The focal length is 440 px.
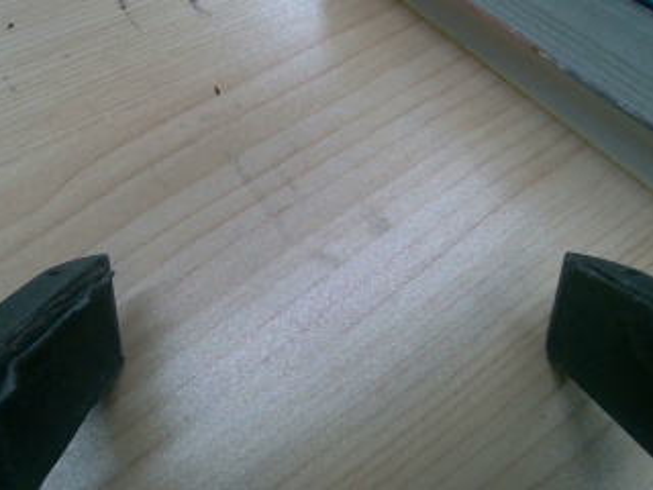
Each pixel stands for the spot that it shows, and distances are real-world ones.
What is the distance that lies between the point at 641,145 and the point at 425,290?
66 millimetres

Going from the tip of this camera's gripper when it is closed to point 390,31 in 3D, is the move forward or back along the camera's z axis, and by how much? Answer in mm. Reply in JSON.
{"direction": "forward", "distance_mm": 30}

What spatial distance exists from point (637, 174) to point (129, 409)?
137 mm

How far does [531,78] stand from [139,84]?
0.113 meters

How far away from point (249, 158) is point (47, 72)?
72mm

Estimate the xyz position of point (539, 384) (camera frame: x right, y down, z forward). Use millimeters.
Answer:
(45, 30, 98)

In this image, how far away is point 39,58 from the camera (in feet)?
0.427

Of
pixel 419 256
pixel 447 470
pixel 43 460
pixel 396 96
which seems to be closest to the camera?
pixel 43 460

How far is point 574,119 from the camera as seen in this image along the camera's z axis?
0.126 metres

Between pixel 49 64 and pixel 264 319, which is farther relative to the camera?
pixel 49 64

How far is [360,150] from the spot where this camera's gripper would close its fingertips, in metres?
0.036

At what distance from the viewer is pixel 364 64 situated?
13.7cm

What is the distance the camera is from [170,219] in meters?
0.109

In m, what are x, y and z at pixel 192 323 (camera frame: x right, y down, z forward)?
(-0.030, 0.018, 0.098)

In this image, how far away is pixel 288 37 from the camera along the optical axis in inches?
5.52

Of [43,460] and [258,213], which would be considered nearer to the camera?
[43,460]

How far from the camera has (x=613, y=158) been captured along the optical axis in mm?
124

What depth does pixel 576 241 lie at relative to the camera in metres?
0.114

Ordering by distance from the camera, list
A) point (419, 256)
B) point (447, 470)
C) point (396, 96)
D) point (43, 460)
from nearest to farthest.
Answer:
point (43, 460)
point (447, 470)
point (419, 256)
point (396, 96)

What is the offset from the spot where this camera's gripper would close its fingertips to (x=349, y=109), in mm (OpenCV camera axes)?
(7, -47, 14)

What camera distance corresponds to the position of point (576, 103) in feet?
0.403

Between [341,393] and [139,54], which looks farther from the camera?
[139,54]

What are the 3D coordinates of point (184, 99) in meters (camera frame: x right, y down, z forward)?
(-0.042, -0.043, 0.126)

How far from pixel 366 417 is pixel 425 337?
0.072ft

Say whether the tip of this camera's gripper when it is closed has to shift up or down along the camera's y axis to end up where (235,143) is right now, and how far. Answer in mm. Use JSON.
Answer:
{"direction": "up", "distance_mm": 35}

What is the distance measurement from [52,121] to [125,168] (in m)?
0.029

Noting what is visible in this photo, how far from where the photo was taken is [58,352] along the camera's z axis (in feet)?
0.210
